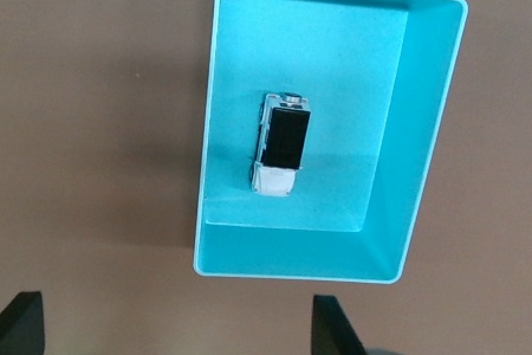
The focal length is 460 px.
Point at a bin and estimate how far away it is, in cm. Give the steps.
Location: (421, 152)
Edges: (204, 124), (434, 146)
Apparent size = sqrt((434 - 204)^2 + (146 - 124)^2) = 231 px
Real size: about 25.8 cm
Depth = focal length * real size / apparent size = 460 * 25.8 / 231 = 51.4 cm
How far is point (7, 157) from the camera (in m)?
0.565
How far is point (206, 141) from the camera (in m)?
0.471
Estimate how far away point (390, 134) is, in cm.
55.6
